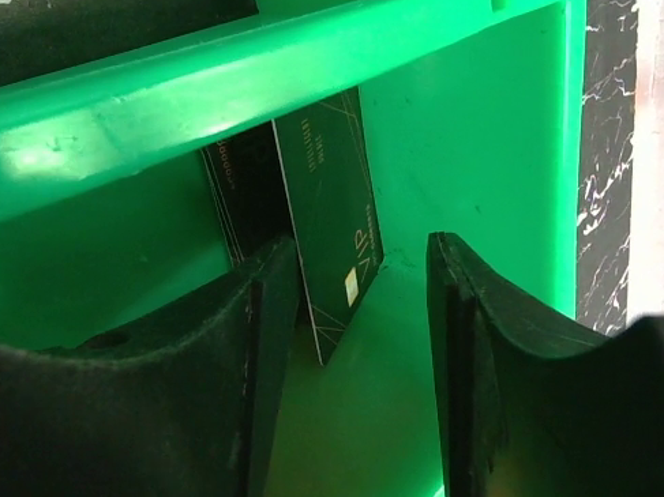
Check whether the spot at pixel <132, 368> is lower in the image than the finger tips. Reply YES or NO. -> YES
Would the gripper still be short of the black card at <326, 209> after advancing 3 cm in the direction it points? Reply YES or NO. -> NO
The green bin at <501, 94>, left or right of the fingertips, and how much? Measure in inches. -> Right by 1.4 in
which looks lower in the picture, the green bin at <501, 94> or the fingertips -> The fingertips
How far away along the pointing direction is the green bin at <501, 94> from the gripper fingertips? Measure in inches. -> 0.8 in
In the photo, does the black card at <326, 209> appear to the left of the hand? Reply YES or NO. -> YES
